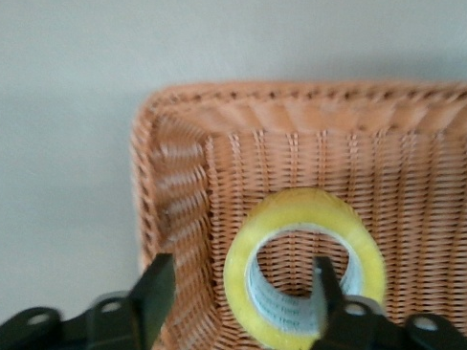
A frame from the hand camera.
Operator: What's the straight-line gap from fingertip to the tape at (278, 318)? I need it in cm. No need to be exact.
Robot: 13
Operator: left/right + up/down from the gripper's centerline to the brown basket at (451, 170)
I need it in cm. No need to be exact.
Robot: 15 right, then 3 up
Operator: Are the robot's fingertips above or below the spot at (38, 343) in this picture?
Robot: Above.
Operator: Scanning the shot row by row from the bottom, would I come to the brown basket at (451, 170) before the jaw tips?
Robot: No.
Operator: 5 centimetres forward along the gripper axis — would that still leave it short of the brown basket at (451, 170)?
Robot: Yes.
